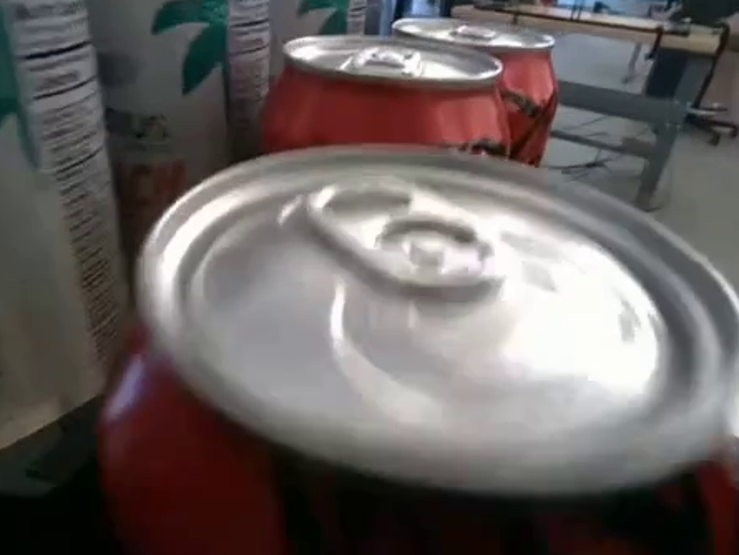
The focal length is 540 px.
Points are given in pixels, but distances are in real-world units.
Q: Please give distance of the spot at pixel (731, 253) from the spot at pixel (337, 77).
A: 120.7 in.
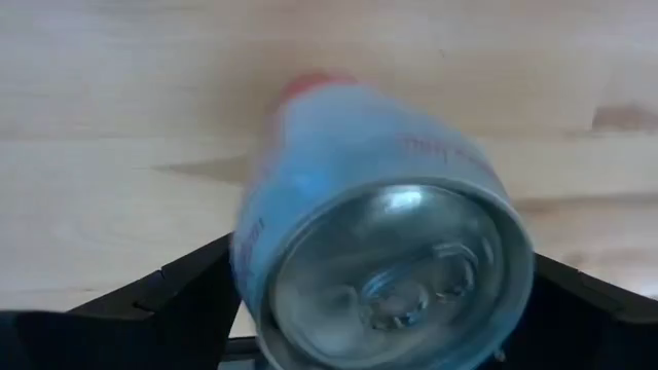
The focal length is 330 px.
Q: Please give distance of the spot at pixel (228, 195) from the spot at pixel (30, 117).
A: 3.8 in.
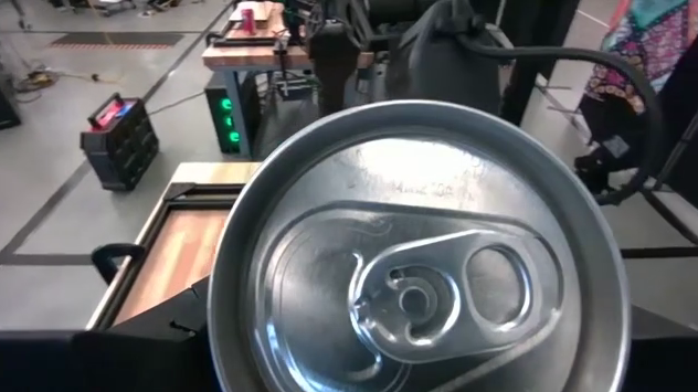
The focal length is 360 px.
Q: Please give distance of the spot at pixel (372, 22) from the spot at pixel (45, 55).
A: 201.4 in.
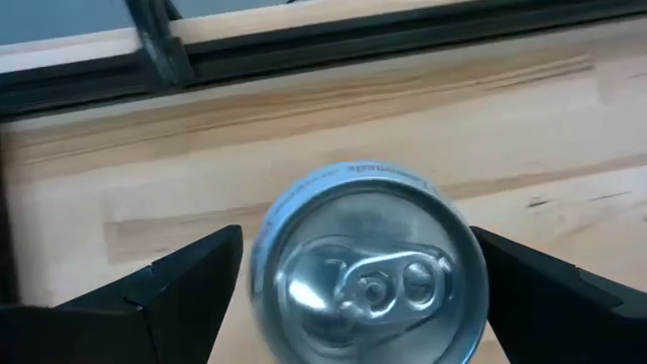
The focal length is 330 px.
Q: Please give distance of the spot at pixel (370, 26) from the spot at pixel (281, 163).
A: 3.7 in.
